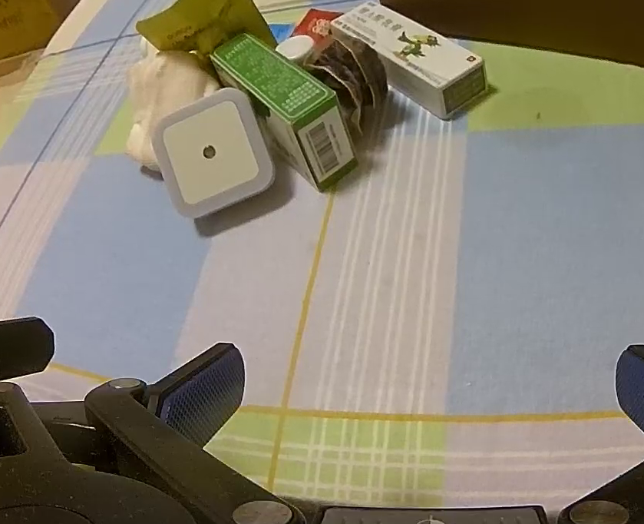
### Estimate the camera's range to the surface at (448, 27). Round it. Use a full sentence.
The range from the camera to the surface at (448, 27) is 38 cm.

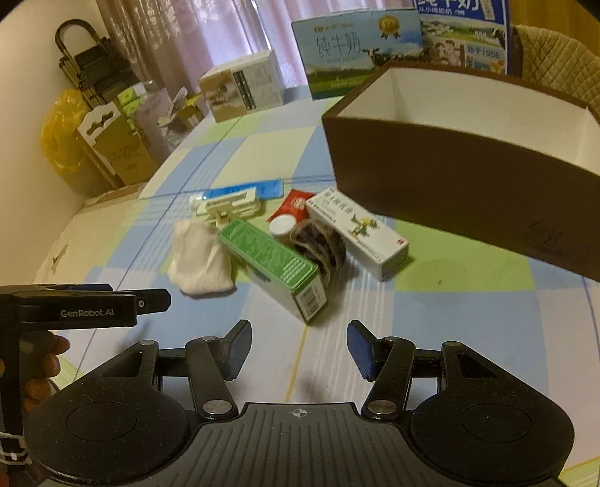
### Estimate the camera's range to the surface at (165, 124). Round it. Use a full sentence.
The range from the camera to the surface at (165, 124) is 105 cm.

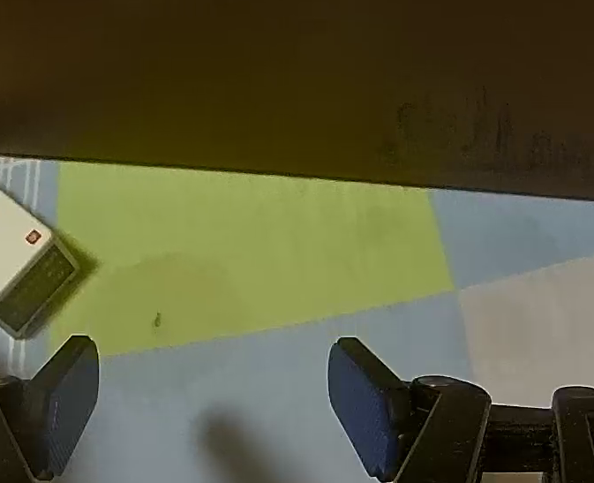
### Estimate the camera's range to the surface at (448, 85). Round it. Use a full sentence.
The range from the camera to the surface at (448, 85) is 19 cm.

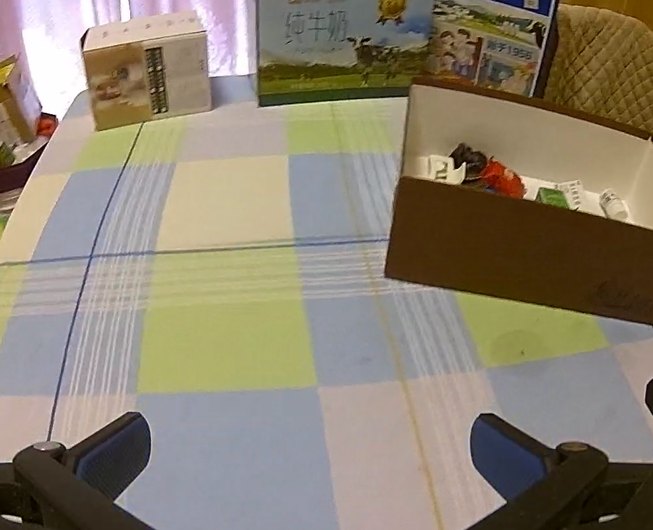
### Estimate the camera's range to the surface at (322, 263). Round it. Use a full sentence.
The range from the camera to the surface at (322, 263) is 49 cm.

